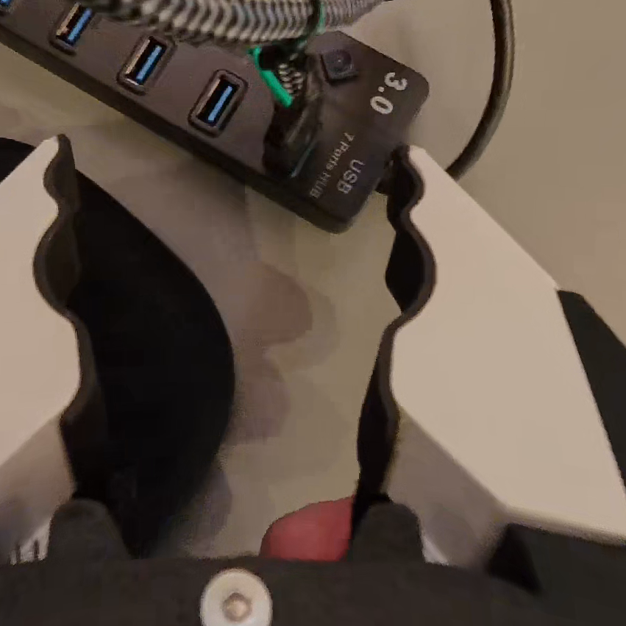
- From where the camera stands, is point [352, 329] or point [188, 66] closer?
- Of point [188, 66] and point [352, 329], the one nearer the lens is point [188, 66].
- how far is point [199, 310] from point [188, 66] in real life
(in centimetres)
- The vector from point [188, 66] to point [199, 310] has a length of 6.5 centimetres.
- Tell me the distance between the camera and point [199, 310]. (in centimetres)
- In camera coordinates, point [199, 310] has a depth of 15.6 centimetres.
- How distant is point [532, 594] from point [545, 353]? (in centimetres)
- The real-world distance between point [545, 353] and point [532, 594] is approximately 3.3 centimetres.
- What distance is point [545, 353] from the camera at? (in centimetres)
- Judging by eye, point [545, 353] is 8.7 centimetres from the camera.
